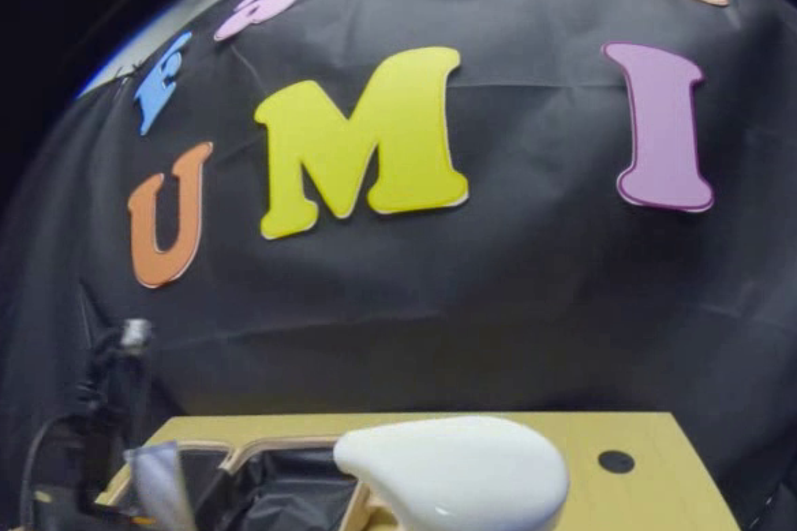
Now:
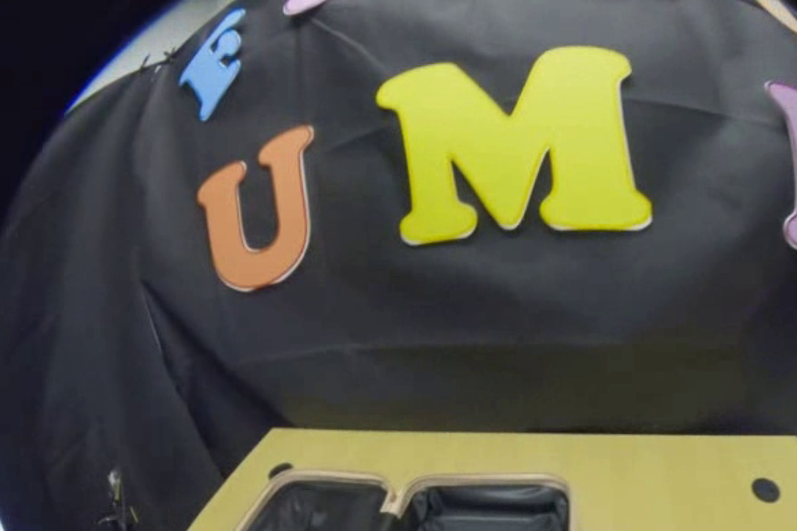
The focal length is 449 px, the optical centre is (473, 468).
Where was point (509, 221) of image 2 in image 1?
[343, 211]
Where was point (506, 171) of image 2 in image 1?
[342, 167]
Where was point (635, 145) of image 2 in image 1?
[457, 128]
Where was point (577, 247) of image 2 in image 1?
[401, 228]
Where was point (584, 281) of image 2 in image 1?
[400, 265]
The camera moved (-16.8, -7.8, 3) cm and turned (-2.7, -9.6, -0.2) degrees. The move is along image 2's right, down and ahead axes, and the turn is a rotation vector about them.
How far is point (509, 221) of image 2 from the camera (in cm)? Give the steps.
Match in image 1: (343, 211)
Lens distortion: too large to triangulate
Estimated depth ≈ 54.5 cm
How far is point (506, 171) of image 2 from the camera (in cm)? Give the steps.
Match in image 1: (342, 167)
Lens distortion: too large to triangulate
Estimated depth ≈ 49.3 cm
